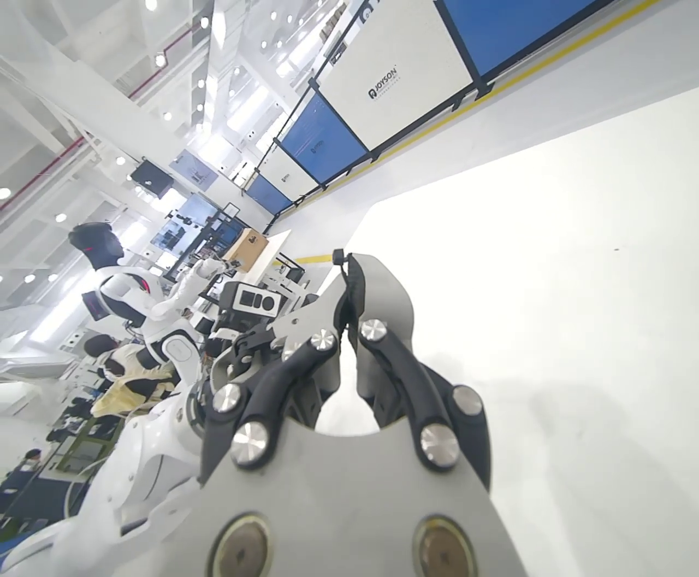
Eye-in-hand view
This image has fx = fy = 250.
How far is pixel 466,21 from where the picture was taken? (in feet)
6.1 ft
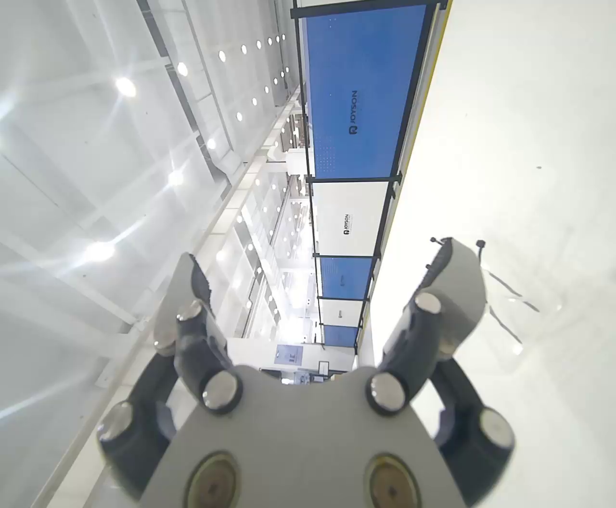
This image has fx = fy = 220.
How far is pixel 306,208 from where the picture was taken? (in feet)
19.1 ft
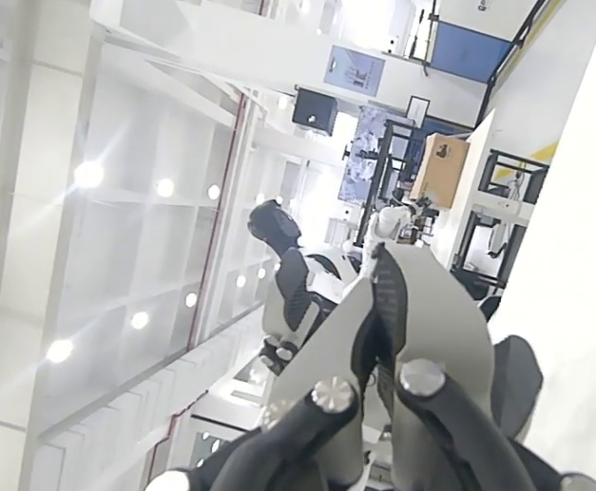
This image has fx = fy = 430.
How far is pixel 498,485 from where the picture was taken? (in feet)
0.2 ft
